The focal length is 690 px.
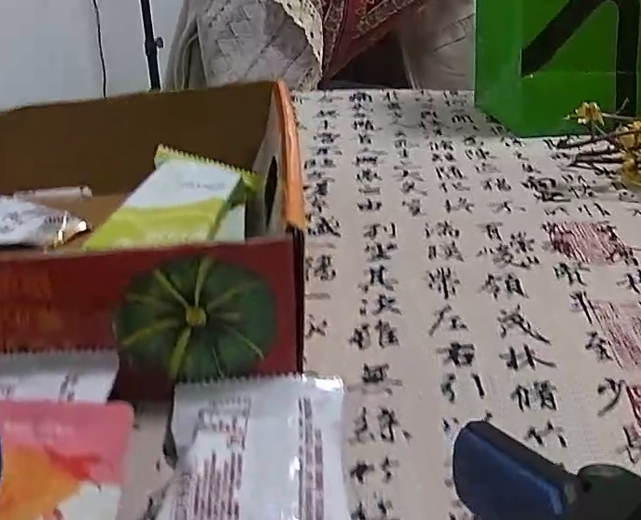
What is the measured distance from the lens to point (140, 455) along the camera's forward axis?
23.7 cm

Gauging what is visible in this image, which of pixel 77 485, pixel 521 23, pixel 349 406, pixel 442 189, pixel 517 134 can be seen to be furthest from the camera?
pixel 517 134

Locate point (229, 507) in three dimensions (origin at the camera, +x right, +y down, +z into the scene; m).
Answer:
(-0.027, 0.078, 0.207)

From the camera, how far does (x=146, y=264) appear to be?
23.0 centimetres

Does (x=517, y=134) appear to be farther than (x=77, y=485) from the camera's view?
Yes

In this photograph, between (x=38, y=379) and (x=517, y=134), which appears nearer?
(x=38, y=379)

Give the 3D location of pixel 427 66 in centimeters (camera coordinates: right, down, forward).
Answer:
(19.7, -34.3, 119.8)

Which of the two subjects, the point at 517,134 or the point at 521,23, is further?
the point at 517,134

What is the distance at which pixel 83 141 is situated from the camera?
17.08 inches

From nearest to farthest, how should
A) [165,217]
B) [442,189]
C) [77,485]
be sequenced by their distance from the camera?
[77,485] → [165,217] → [442,189]

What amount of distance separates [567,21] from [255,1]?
2.260 feet

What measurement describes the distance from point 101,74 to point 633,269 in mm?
1885

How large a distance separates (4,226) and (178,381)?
0.557 feet

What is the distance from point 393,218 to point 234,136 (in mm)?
118

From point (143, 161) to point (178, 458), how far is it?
265mm

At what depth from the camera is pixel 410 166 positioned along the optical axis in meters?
0.481

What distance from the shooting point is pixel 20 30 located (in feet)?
4.798

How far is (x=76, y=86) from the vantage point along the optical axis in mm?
1800

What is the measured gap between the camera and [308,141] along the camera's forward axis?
1.749 feet

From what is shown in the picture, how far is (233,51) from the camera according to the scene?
108.5 cm

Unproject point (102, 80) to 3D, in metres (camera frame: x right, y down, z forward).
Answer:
(-0.648, -0.545, 1.967)

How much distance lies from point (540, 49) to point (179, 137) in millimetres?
283

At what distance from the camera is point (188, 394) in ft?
0.825
